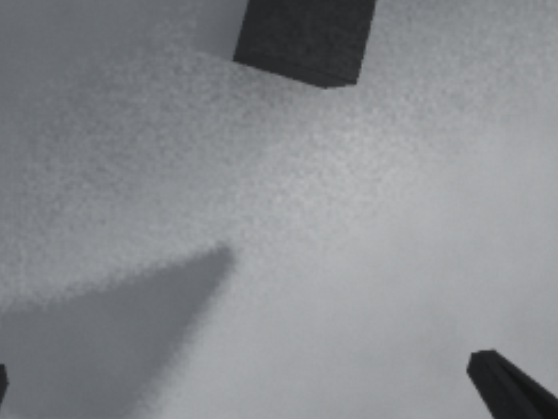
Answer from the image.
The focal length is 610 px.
Would you say the surface at 56,383 lies more than 10in from where the camera is? Reply YES or NO. NO
Compute the depth of the surface at 106,376 in camera coordinates. Reply in plain English. 6.7in from the camera.
Between the block located at 307,19 and the surface at 426,243, what's closest to the camera? Reply in plain English. the block located at 307,19
